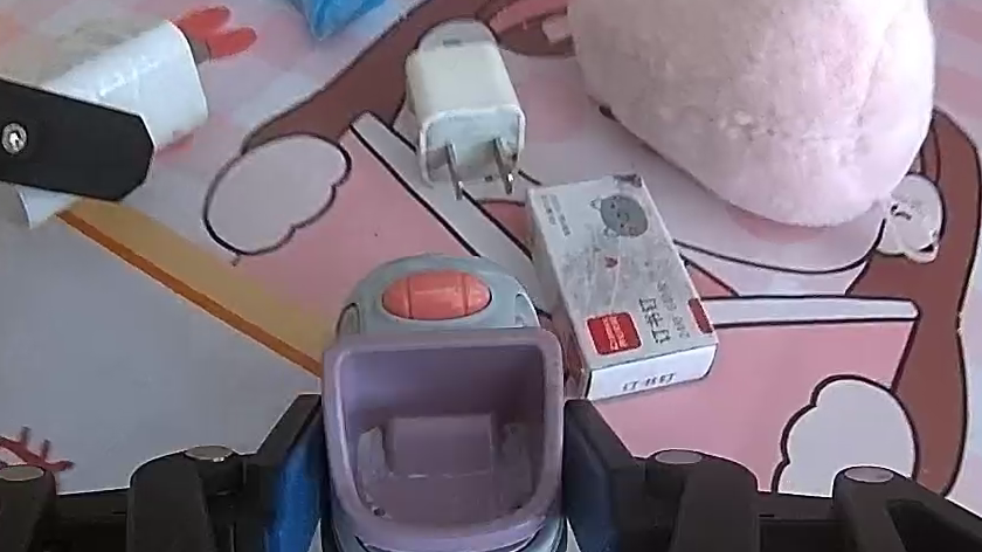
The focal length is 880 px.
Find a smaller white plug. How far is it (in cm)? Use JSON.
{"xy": [461, 99], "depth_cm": 22.0}
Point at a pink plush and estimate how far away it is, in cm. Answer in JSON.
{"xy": [787, 64], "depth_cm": 17.9}
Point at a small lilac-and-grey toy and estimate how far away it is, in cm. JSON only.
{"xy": [433, 450], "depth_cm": 12.3}
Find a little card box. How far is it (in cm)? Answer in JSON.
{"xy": [622, 292], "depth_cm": 18.9}
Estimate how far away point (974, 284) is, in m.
0.205
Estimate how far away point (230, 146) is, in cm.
24.7
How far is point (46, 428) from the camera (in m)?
0.183
